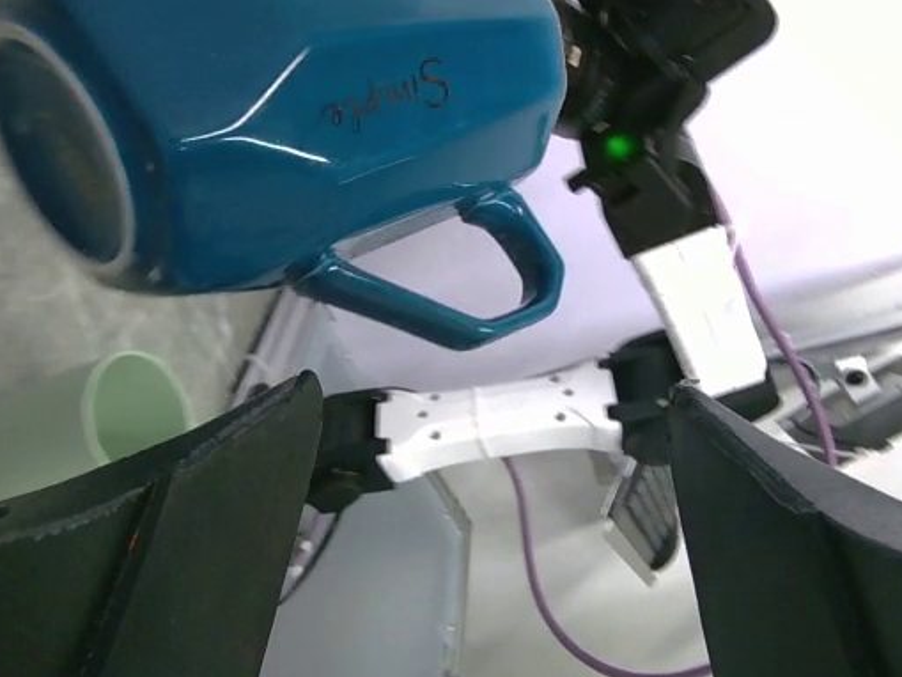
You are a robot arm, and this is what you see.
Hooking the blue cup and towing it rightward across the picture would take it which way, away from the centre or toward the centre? Toward the centre
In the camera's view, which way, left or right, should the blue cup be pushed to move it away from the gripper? Left
